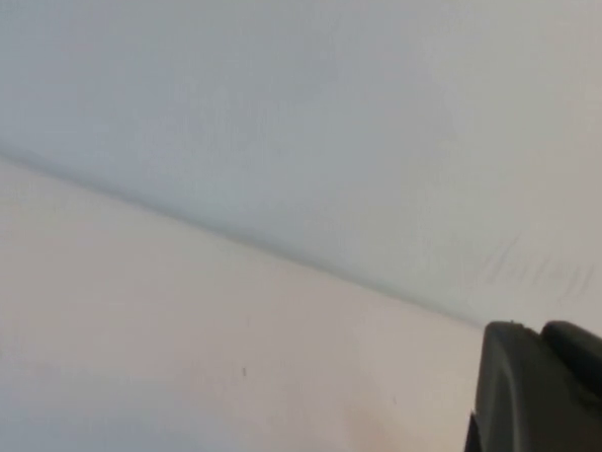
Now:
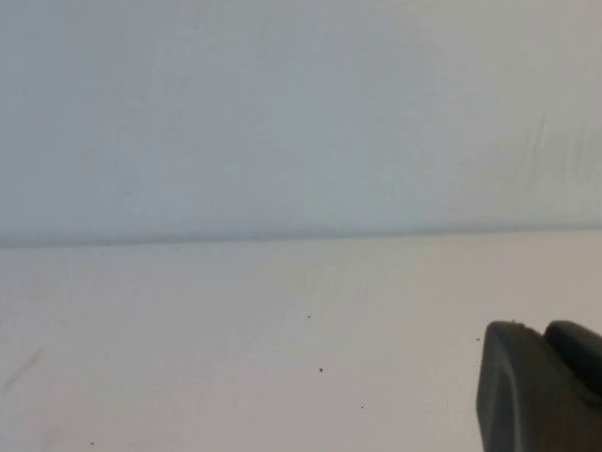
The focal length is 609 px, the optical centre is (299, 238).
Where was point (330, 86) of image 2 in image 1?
[348, 125]
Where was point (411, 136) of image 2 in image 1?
[403, 199]
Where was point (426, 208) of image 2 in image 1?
[390, 270]
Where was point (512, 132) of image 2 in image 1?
[492, 231]
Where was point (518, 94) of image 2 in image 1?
[510, 200]
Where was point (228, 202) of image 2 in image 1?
[211, 193]
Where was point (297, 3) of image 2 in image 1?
[349, 39]
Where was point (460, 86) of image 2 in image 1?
[463, 172]
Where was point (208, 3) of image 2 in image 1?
[269, 5]
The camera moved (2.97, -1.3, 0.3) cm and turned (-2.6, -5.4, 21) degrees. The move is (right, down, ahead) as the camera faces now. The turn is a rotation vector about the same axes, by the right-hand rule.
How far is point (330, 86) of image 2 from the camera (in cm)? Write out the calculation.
Same point in image 1: (348, 125)
Lens distortion: small
Without the rotation = (348, 125) rotated by (2.6, 5.4, -21) degrees = (356, 75)
Disparity in x = 356 − 330 = 26 px
Pixels from centre = 356 − 299 = 57 px
Depth = (focal length × move right − pixels from centre × move ahead) / disparity = (609 × 2.97 − 57 × 0.3) / 26 = (1808.73 − 17.1) / 26 = 1791.63 / 26 = 68.9 cm
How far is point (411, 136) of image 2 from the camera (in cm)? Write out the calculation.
Same point in image 1: (403, 199)
Lens distortion: small
Without the rotation = (403, 199) rotated by (2.6, 5.4, -21) degrees = (436, 125)
Disparity in x = 436 − 411 = 25 px
Pixels from centre = 436 − 299 = 137 px
Depth = (focal length × move right − pixels from centre × move ahead) / disparity = (609 × 2.97 − 137 × 0.3) / 25 = (1808.73 − 41.1) / 25 = 1767.63 / 25 = 70.7 cm
